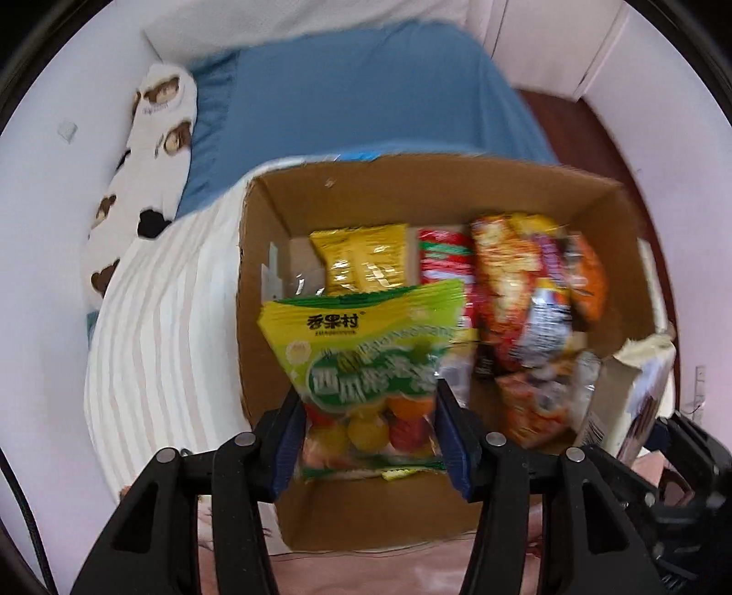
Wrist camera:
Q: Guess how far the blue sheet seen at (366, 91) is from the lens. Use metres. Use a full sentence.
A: As far as I can tell, the blue sheet seen at (366, 91) is 0.775 m from the camera.
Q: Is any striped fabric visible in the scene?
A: Yes, it is.
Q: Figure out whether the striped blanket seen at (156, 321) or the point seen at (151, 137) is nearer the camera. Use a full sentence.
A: For the point seen at (151, 137) versus the striped blanket seen at (156, 321), closer to the camera is the striped blanket.
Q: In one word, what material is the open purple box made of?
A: Cardboard
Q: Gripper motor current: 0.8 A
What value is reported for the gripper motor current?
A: 0.8 A
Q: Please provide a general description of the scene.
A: A black gripper holds a brightly coloured snack bag over an open cardboard box that contains several other packaged items. The box rests among bedding, including striped and blue fabric, in a room with pale walls. Part of a second black device holding a carton is visible at the right.
